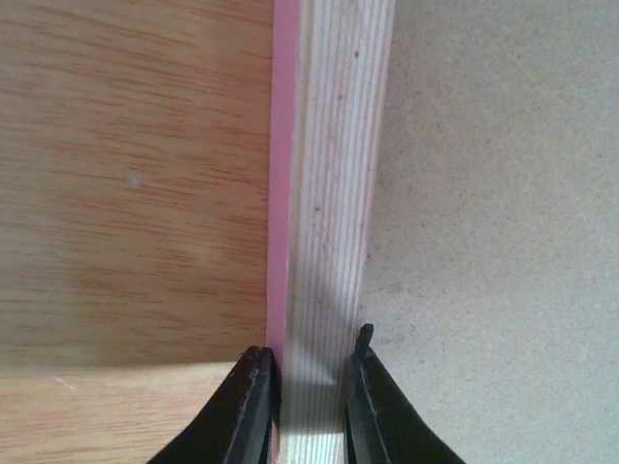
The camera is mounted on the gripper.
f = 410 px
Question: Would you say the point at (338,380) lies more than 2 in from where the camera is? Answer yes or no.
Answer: yes

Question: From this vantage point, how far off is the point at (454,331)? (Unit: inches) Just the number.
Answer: 4.6

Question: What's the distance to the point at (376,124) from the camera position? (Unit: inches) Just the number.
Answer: 3.0

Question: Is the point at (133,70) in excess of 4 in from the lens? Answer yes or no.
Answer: no

